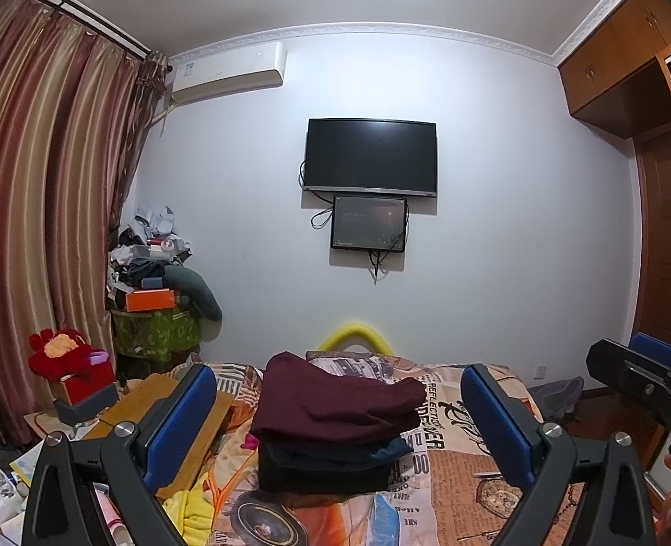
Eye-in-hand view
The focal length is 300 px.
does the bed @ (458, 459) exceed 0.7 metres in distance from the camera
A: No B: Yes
A
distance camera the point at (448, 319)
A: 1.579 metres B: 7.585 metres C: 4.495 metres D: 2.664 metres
A
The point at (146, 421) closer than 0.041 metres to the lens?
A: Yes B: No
B
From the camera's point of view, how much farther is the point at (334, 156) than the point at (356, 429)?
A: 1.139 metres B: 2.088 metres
A
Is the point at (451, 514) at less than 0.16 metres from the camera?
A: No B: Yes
A
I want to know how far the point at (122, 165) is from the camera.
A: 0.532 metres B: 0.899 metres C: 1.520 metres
C
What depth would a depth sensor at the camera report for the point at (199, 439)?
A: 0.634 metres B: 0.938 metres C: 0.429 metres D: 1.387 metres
A
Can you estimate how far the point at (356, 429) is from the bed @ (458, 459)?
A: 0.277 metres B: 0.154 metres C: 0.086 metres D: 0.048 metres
A
